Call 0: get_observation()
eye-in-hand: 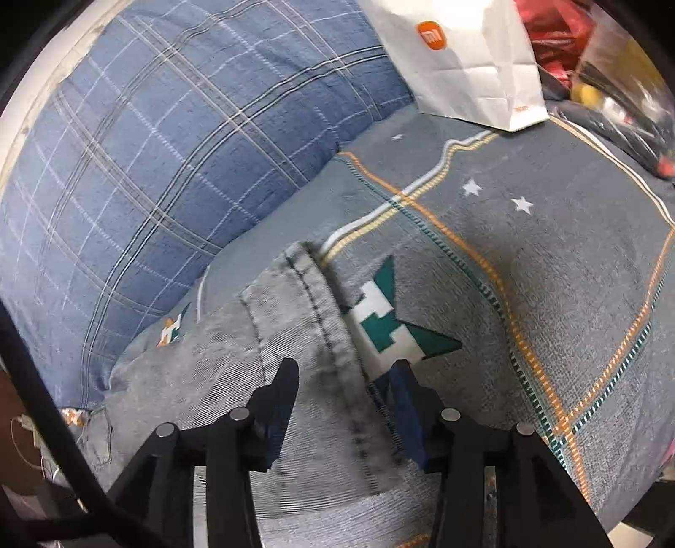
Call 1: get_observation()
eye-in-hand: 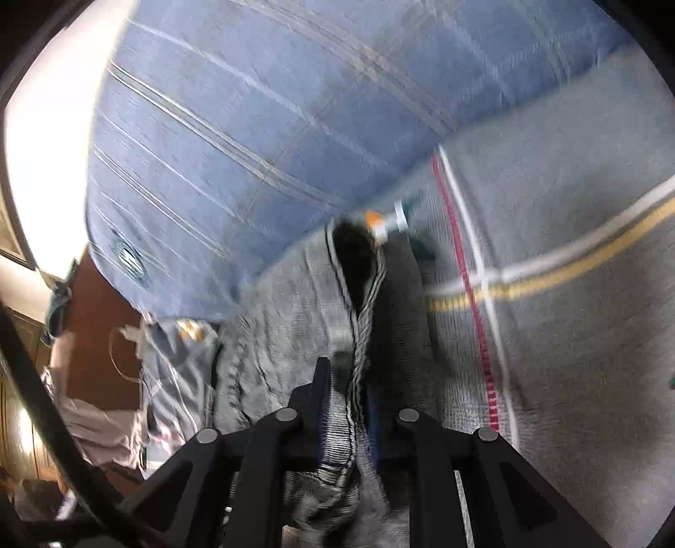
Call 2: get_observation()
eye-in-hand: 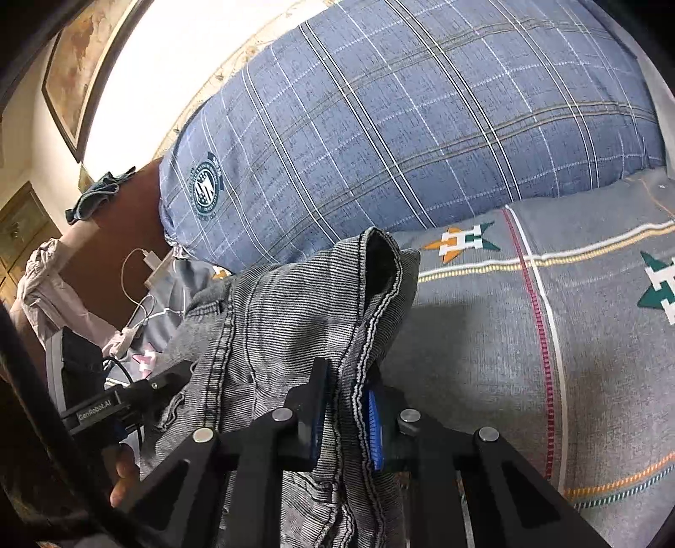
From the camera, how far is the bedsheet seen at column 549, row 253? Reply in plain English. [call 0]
The depth of the bedsheet seen at column 549, row 253 is 127mm.
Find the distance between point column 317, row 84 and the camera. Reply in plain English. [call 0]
The depth of point column 317, row 84 is 253mm.
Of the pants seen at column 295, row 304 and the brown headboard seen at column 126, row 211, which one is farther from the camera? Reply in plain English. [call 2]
Given the brown headboard seen at column 126, row 211 and the pants seen at column 295, row 304, the farther one from the lens is the brown headboard.
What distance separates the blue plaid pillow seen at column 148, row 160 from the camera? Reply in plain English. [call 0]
The distance between the lens and the blue plaid pillow seen at column 148, row 160 is 233mm.
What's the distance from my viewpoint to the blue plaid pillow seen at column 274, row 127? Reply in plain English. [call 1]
Seen from the camera, the blue plaid pillow seen at column 274, row 127 lies at a depth of 204mm.
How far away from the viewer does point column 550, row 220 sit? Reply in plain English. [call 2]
Seen from the camera, point column 550, row 220 lies at a depth of 221mm.
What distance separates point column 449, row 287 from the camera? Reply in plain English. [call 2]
The depth of point column 449, row 287 is 244mm.
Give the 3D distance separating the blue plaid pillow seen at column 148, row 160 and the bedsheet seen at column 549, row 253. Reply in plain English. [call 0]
Taking depth into account, the blue plaid pillow seen at column 148, row 160 and the bedsheet seen at column 549, row 253 are 423mm apart.
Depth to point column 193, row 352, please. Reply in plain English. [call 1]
The z-distance from the camera to point column 193, row 352 is 526mm.
